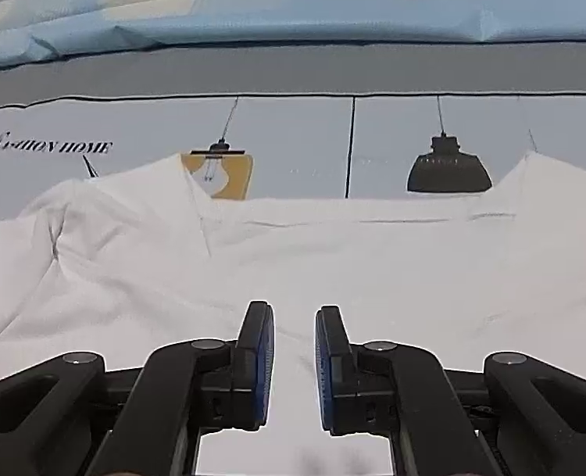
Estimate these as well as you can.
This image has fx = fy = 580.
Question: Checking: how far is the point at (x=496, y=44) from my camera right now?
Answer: approximately 51.3 centimetres

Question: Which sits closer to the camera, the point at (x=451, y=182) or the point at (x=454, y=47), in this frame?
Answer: the point at (x=451, y=182)

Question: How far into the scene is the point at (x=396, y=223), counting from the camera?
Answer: approximately 36.0 centimetres

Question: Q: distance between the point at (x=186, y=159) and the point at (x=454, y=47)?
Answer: approximately 27.6 centimetres

